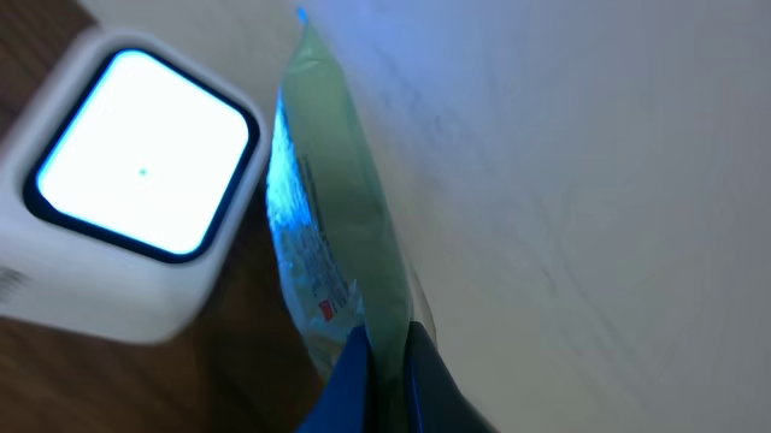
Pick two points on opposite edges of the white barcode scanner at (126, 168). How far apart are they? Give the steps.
Physical size ~ 12.6 cm
Opposite edges: (58, 326), (178, 51)
Size in pixels = sqrt((178 - 58)**2 + (326 - 51)**2) = 300 px
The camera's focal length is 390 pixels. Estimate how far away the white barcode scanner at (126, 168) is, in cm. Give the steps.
Distance from the camera = focal length * physical size / size in pixels = 390 * 12.6 / 300 = 16.4 cm
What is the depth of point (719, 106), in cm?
16.3
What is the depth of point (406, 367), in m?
0.08
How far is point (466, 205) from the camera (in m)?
0.23
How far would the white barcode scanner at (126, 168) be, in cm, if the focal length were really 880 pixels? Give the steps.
Distance from the camera = focal length * physical size / size in pixels = 880 * 12.6 / 300 = 37.0 cm
